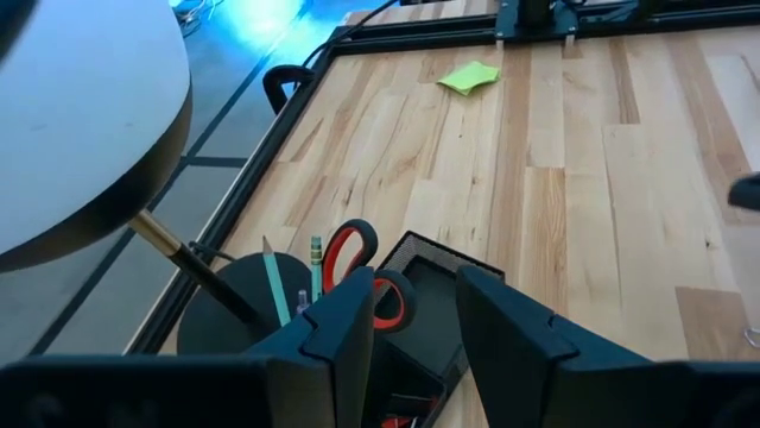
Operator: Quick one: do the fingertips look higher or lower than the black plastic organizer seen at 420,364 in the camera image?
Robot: The fingertips are higher in the camera image.
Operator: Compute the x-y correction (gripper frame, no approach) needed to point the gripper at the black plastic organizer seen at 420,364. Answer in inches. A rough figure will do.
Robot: Move the gripper 1 in to the right and 7 in down.
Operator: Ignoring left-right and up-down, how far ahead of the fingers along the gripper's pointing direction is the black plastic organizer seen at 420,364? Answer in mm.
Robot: 171 mm in the pointing direction.
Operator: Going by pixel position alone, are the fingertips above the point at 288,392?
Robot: Yes.
